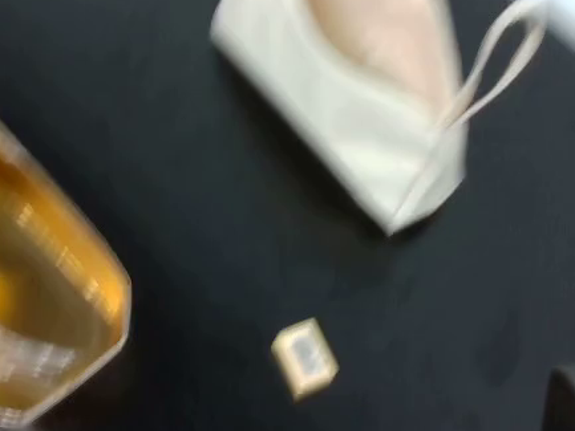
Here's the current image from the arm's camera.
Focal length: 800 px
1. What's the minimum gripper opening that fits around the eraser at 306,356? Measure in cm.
~3.1 cm.
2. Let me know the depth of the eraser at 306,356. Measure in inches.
~17.9 in.
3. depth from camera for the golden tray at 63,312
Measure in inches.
~17.0 in.
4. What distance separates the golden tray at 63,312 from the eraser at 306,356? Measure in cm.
~13.5 cm.
